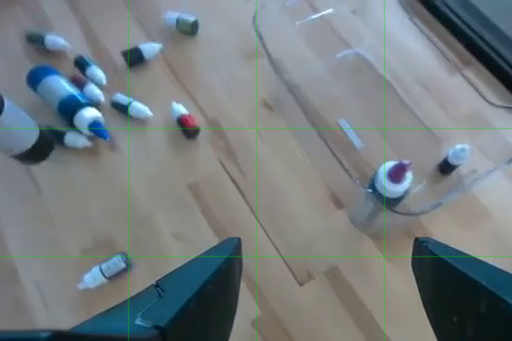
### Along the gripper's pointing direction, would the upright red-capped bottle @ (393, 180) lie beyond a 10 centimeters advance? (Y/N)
Y

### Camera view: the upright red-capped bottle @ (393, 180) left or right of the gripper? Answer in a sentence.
I'd say right.

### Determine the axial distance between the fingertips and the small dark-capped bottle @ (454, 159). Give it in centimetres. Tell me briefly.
Something like 27.2 centimeters.

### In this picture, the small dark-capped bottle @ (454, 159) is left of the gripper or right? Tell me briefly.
Should be right.

